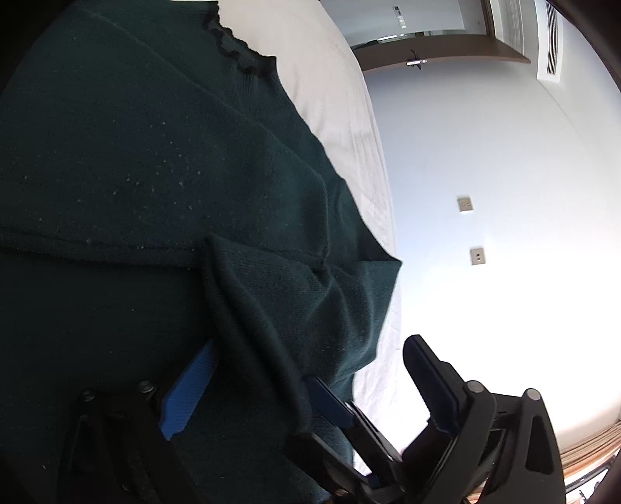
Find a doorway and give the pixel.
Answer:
(427, 50)

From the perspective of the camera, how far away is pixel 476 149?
1149 mm

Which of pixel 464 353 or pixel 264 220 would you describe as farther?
pixel 464 353

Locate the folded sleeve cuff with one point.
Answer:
(280, 310)

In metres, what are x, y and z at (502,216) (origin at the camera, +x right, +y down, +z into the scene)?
(1.127, -0.308, 1.044)

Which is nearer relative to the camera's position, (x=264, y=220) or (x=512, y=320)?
(x=264, y=220)

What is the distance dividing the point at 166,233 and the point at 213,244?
25 mm

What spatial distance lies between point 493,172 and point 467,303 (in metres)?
0.850

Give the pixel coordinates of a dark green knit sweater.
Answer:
(136, 163)

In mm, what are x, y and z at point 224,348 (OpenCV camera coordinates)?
(-41, 38, 105)

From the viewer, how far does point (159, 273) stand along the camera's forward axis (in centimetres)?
9.7

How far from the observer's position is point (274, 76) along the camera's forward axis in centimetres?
16.5

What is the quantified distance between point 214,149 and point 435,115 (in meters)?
1.871

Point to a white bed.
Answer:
[333, 78]

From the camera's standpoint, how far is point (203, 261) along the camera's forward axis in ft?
0.371

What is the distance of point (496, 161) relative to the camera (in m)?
1.072

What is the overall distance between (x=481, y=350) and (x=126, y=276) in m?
1.473

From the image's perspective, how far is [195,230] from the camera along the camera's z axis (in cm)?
11.3

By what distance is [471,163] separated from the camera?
1163 mm

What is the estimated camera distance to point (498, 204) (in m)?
1.061

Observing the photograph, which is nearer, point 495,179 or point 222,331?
point 222,331
